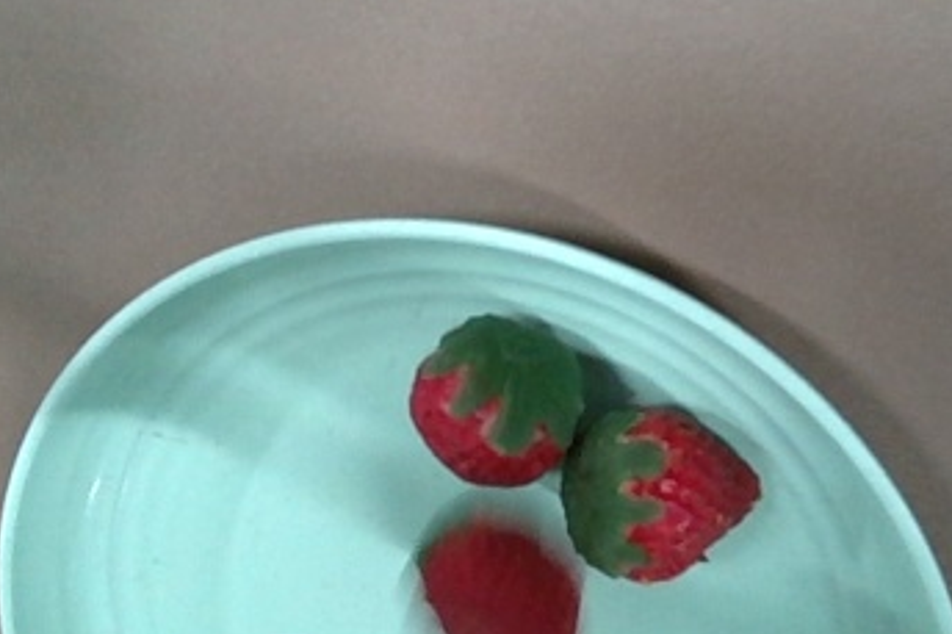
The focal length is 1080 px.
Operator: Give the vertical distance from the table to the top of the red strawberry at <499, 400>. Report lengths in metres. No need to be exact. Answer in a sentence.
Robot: It reaches 0.03 meters.
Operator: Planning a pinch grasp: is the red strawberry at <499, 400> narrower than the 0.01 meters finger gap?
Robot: no
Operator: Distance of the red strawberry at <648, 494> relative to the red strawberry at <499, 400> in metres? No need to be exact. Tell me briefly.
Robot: Close to 0.03 meters.
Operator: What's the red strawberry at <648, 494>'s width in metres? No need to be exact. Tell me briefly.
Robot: Looks like 0.03 meters.
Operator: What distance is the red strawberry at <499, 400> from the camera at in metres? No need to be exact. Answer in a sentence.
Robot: It's about 0.18 meters away.
